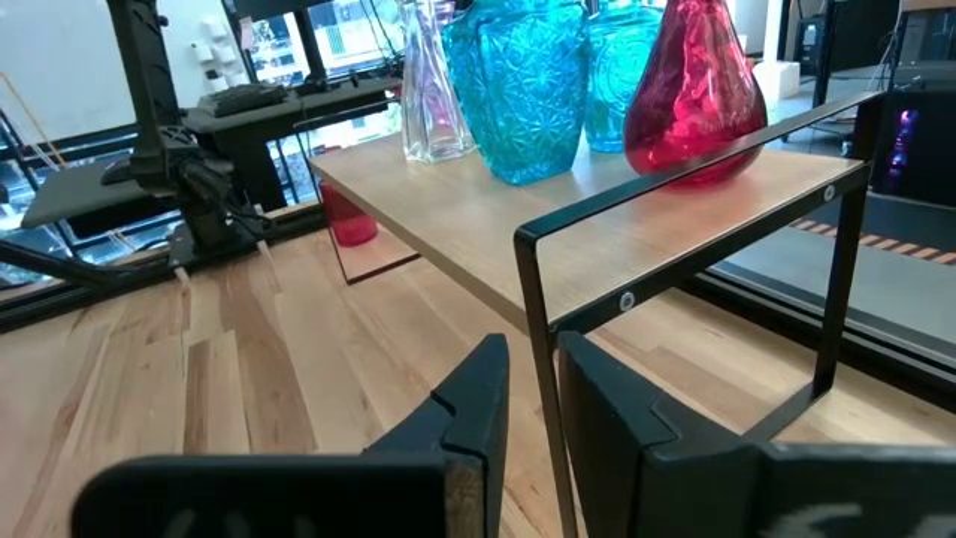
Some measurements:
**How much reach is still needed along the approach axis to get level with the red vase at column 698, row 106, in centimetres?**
That'd be 14.4 centimetres.

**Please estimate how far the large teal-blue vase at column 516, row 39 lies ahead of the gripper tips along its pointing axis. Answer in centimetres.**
That'd be 18.6 centimetres.

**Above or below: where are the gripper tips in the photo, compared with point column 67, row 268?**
The gripper tips appear below point column 67, row 268 in the photo.

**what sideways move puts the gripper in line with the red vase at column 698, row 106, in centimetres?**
Something like 8.8 centimetres to the right.

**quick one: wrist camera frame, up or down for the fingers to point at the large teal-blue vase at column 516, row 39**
Direction: up.

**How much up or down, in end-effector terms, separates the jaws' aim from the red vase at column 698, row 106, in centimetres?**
Should be 4.7 centimetres up.

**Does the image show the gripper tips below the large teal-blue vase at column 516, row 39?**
Yes.

